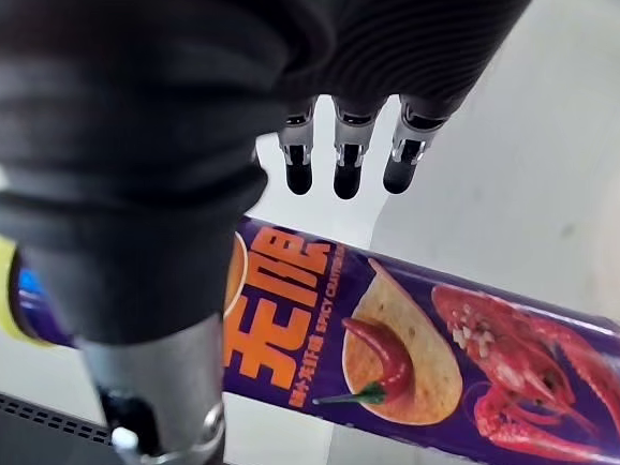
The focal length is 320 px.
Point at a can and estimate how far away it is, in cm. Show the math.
Location: (385, 346)
Edge pixels: (416, 444), (463, 279)
Size in the image = √((463 − 416)² + (444 − 279)²) = 172 px
Actual size ≈ 5.3 cm
Depth = focal length × actual size ÷ size in the image = 320 × 5.3 ÷ 172 = 9.9 cm
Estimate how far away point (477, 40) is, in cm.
6.5
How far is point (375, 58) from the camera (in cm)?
6.8
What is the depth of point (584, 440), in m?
0.091
